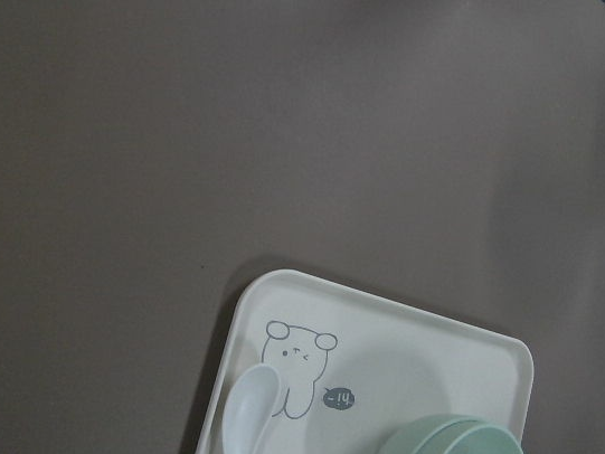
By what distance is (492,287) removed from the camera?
0.467 meters

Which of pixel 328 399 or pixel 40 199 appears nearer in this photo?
pixel 40 199

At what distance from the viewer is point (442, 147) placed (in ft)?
1.424

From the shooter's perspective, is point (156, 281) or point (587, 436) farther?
point (587, 436)

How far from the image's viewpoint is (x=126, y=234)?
0.309m

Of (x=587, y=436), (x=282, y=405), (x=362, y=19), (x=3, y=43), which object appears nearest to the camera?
(x=3, y=43)

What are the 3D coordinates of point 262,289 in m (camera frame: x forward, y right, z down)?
(0.349, -0.027, 0.042)

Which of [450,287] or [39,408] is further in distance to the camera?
[450,287]

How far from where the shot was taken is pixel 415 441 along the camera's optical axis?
0.359 meters

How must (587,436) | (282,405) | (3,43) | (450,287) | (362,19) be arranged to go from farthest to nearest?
(587,436)
(450,287)
(362,19)
(282,405)
(3,43)

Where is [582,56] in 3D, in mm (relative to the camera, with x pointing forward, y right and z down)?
(529, 287, -175)

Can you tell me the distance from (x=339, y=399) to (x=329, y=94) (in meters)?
0.224

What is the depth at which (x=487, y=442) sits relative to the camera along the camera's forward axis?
1.254 ft

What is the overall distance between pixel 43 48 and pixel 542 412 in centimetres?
51.9

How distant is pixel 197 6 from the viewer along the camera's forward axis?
328mm

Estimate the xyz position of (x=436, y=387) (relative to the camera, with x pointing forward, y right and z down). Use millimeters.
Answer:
(432, 112, 134)

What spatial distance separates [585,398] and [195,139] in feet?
1.586

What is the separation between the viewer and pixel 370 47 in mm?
396

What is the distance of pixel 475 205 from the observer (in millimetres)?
455

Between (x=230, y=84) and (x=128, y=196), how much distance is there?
0.099m

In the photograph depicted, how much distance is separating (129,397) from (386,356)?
0.194m

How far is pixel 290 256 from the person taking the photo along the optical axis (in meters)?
0.364

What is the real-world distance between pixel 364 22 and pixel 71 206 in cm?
24.8
